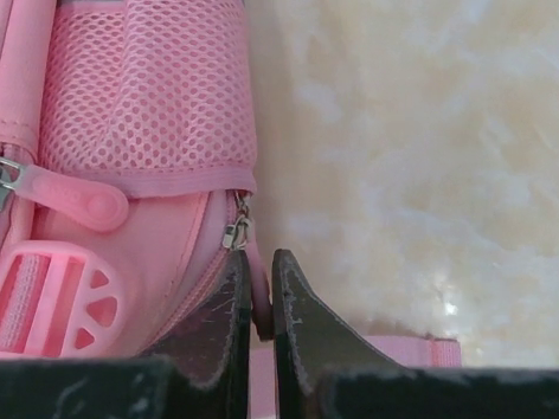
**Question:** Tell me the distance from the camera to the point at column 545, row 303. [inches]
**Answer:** 8.5 in

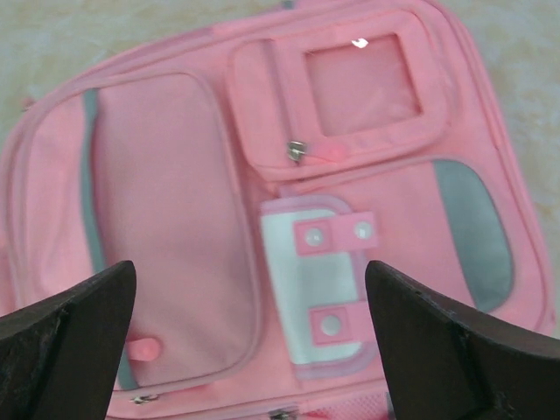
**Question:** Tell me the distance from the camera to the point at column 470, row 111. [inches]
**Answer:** 11.1 in

